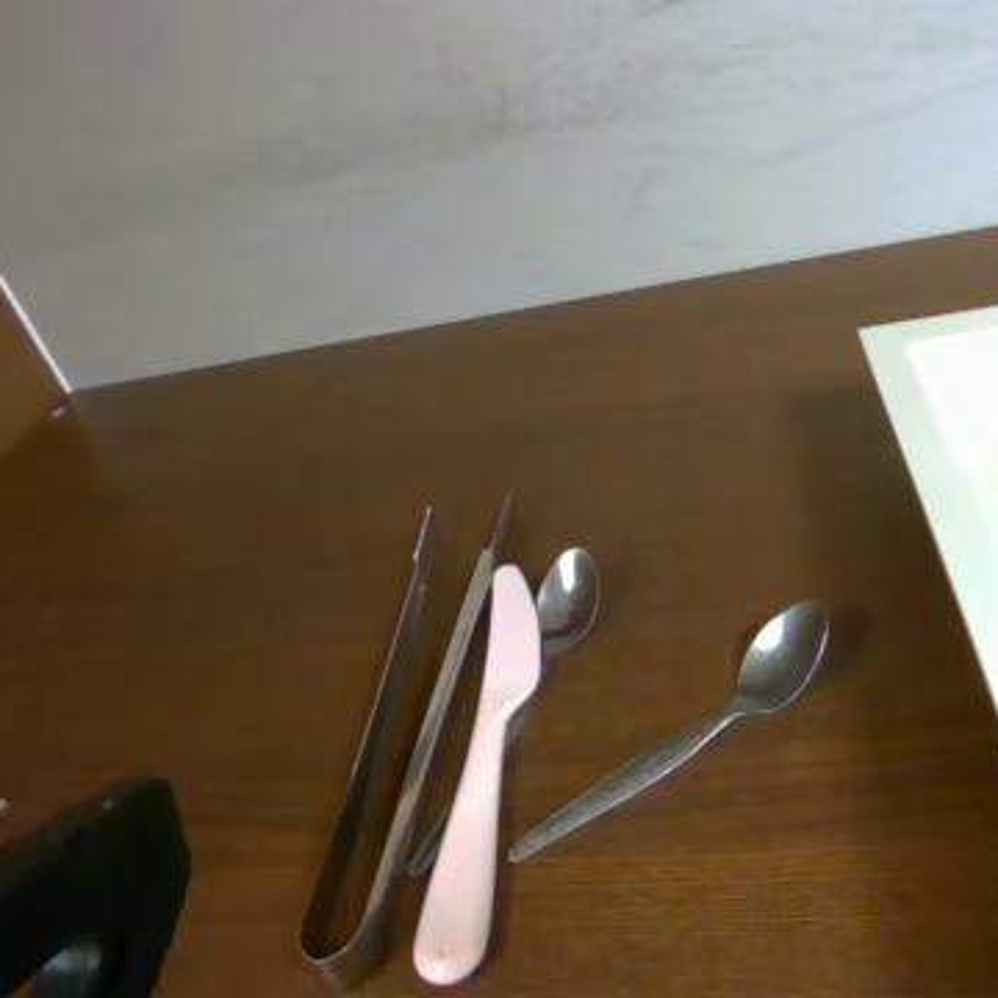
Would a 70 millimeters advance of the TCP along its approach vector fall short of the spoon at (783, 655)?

yes

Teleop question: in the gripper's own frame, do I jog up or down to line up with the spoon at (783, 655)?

down

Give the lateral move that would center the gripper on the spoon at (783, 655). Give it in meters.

right by 0.058

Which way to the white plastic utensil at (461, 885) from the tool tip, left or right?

left

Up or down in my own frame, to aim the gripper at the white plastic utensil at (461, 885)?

down

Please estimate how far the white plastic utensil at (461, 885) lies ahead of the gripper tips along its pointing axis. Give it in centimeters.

12.7

